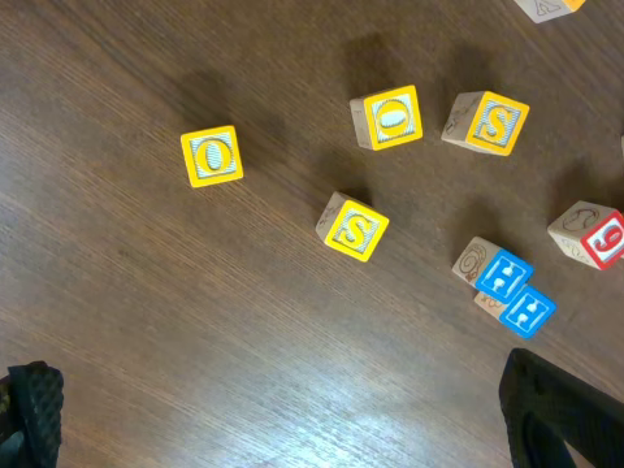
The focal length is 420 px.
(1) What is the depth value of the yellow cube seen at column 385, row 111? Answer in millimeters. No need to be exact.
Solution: 237 mm
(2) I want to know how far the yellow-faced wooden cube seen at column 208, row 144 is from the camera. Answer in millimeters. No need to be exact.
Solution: 234 mm
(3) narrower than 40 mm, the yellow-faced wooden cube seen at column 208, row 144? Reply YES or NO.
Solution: YES
